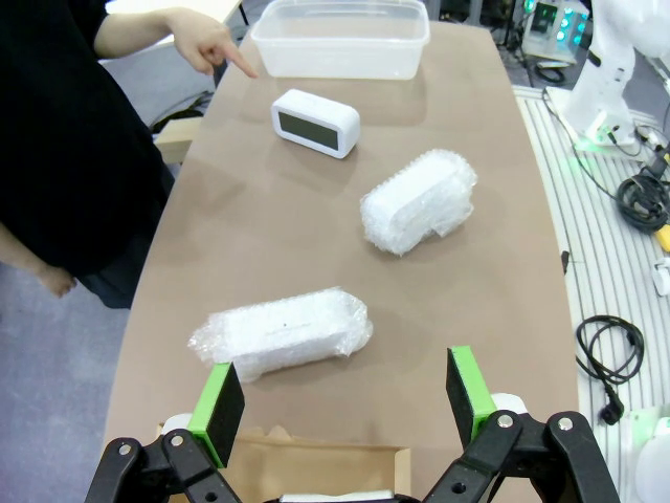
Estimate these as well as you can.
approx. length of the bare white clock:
14.4 cm
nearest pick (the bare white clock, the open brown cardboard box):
the open brown cardboard box
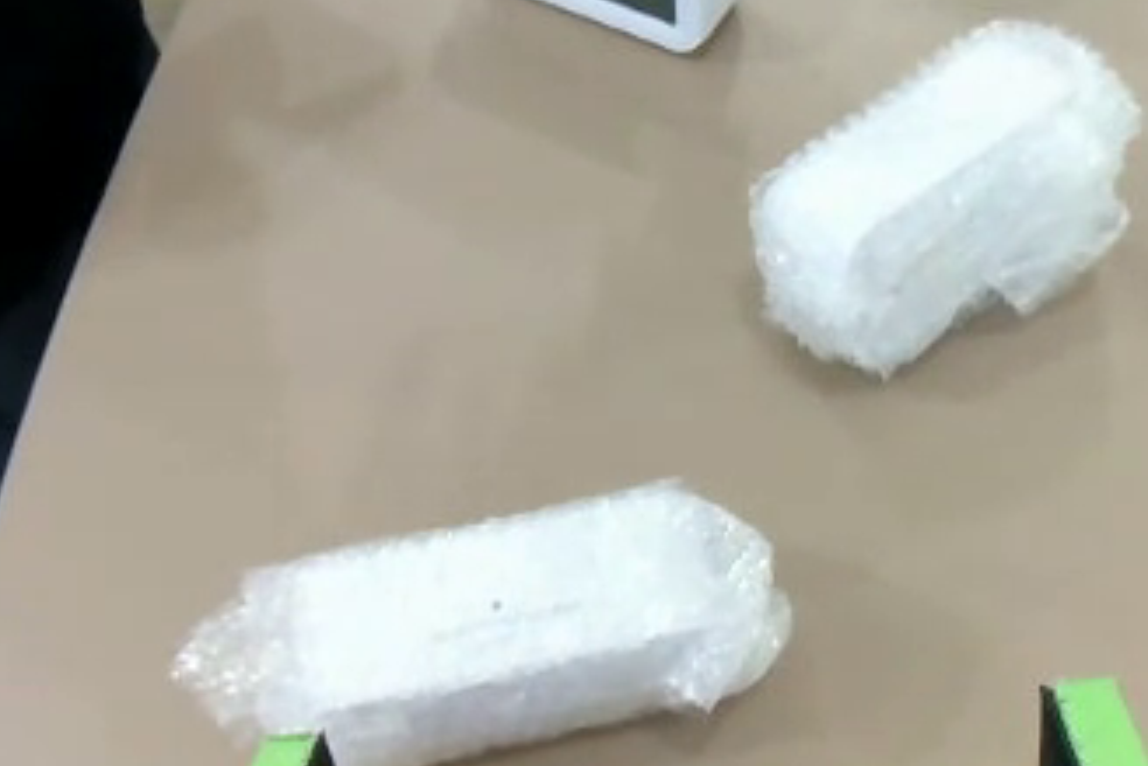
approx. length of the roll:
17.5 cm
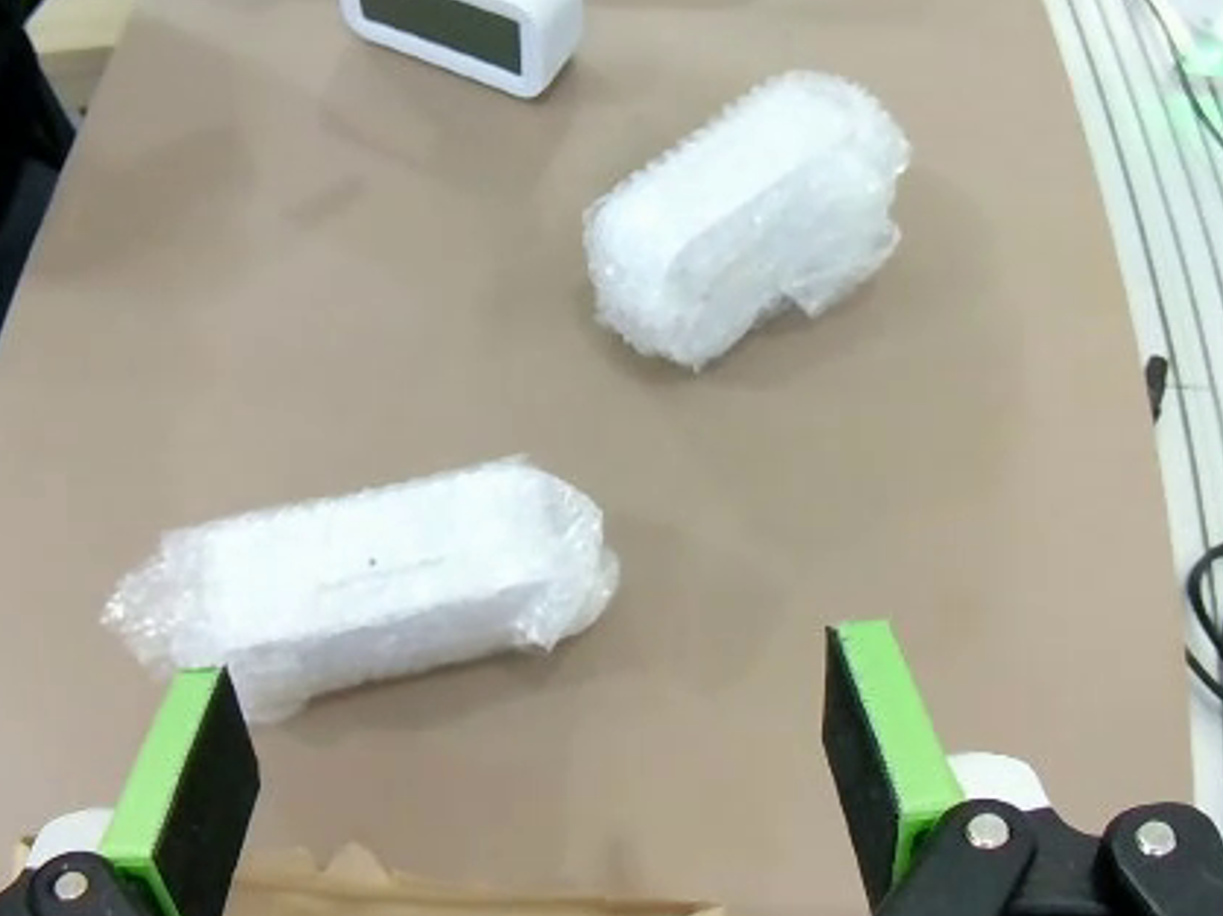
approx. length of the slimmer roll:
17.3 cm
